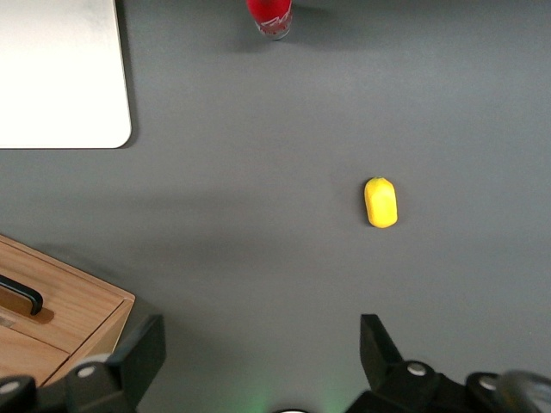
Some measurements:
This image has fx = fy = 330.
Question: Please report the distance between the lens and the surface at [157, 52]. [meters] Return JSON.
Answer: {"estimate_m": 0.494}

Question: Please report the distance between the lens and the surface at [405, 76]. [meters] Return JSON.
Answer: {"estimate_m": 0.490}

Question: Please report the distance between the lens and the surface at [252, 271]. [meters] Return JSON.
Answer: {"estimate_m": 0.591}

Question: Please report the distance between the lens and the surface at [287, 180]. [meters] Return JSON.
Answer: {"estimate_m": 0.542}

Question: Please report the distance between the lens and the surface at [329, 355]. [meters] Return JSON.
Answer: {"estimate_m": 0.635}

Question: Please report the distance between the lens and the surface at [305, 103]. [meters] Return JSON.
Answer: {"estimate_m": 0.507}

